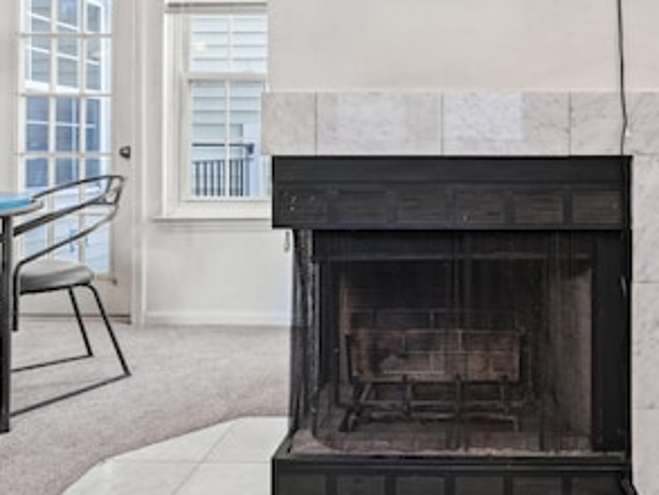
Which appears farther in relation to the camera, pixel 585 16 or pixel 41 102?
pixel 41 102

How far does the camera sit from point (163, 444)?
8.00 ft

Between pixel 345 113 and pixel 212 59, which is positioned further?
pixel 212 59

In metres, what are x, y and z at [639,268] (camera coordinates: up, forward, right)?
(-0.06, 1.58, 0.77)

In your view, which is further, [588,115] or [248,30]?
[248,30]

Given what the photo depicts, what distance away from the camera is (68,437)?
8.39 ft

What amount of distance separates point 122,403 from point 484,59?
1969 mm

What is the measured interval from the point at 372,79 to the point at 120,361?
203cm

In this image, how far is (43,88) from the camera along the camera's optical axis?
4.02m

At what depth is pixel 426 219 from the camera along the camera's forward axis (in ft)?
5.45

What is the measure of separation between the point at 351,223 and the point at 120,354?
5.88 ft

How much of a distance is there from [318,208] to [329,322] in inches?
12.1

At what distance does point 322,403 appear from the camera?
6.07 ft

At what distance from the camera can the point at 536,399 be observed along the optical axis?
1736mm

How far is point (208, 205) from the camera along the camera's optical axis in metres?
3.92

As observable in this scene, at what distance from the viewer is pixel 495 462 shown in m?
1.71

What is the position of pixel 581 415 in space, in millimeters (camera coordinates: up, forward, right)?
(-433, 1704, 656)

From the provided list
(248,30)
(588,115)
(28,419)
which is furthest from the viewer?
(248,30)

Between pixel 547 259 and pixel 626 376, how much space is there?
358 millimetres

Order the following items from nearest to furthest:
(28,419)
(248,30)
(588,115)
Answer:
(588,115), (28,419), (248,30)

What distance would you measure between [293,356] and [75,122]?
272 cm

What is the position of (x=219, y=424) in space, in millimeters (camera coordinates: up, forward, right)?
(-607, 2578, -359)

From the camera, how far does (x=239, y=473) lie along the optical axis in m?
2.16
